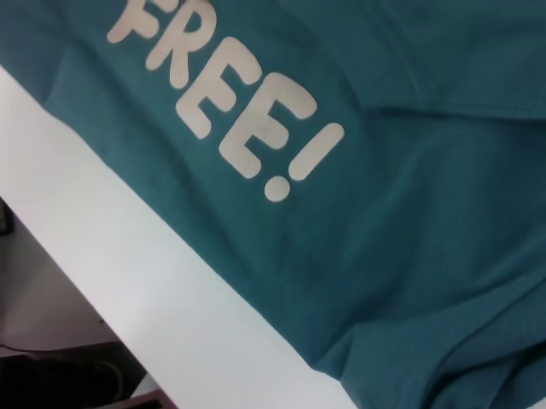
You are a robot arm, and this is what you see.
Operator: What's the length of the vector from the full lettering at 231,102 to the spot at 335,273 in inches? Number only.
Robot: 4.3
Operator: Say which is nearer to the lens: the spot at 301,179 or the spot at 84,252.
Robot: spot at 301,179
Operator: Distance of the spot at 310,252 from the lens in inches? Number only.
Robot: 9.9
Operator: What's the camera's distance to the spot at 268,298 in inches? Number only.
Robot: 10.0
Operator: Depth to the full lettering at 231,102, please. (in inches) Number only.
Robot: 11.0
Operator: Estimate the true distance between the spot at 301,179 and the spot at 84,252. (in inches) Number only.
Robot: 6.0
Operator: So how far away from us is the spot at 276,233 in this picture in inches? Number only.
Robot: 10.1
